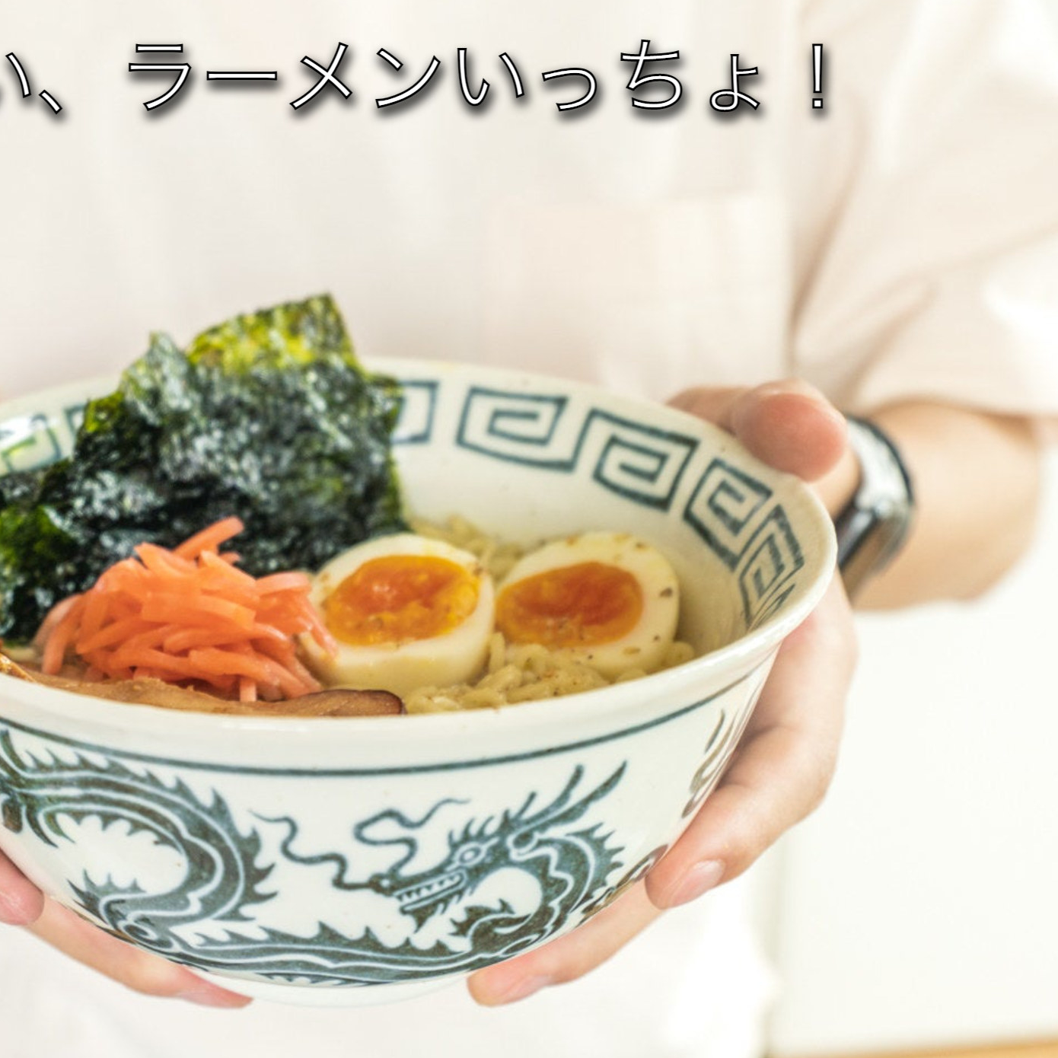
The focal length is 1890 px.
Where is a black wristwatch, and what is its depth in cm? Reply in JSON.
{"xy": [874, 506], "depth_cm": 46.6}
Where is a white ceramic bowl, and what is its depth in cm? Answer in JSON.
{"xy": [368, 791], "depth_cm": 31.2}
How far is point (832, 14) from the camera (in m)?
0.530
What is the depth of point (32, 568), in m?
0.429
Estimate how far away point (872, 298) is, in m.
0.532
